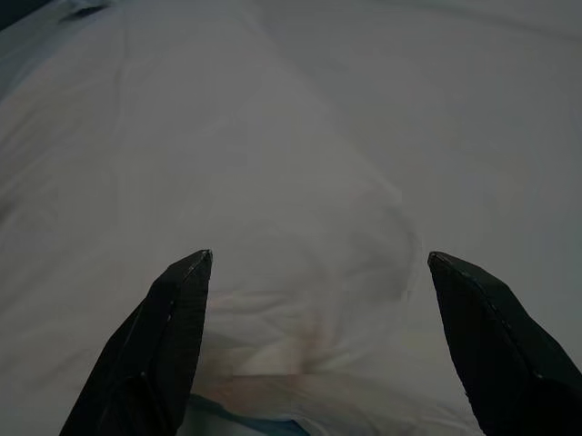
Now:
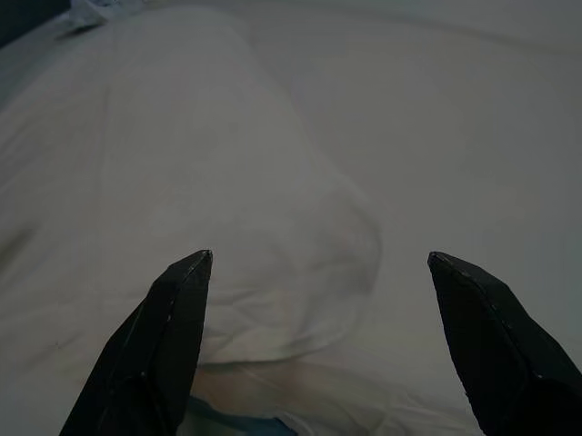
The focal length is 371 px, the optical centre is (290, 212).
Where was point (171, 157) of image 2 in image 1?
[188, 151]
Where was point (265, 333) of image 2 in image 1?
[293, 344]
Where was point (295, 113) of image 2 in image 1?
[317, 103]
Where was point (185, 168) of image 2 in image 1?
[204, 163]
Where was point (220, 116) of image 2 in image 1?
[239, 106]
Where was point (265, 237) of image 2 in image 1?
[293, 240]
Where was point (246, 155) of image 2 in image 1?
[269, 149]
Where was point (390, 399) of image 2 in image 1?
[418, 410]
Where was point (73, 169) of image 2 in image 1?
[83, 162]
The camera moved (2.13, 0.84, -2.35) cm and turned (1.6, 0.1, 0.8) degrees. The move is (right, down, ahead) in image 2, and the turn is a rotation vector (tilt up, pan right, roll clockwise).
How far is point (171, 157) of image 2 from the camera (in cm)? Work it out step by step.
In image 1: (188, 151)
Lens distortion: small
With the camera's turn undone = (188, 151) rotated by (-1.6, -0.1, -0.8) degrees = (187, 163)
Shift in x = 187 − 171 = 16 px
Pixels from centre = 187 − 290 = -103 px
Depth = (focal length × move right − pixels from centre × move ahead) ÷ shift = (371 × 2.13 − (-103) × (-2.35)) ÷ 16 = (790.23 − 242.05) ÷ 16 = 548.18 ÷ 16 = 34.3 cm
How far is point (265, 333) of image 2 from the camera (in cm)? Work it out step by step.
In image 1: (293, 344)
Lens distortion: small
With the camera's turn undone = (293, 344) rotated by (-1.6, -0.1, -0.8) degrees = (294, 356)
Shift in x = 294 − 265 = 29 px
Pixels from centre = 294 − 290 = 4 px
Depth = (focal length × move right − pixels from centre × move ahead) ÷ shift = (371 × 2.13 − 4 × (-2.35)) ÷ 29 = (790.23 − (-9.4)) ÷ 29 = 799.63 ÷ 29 = 27.6 cm
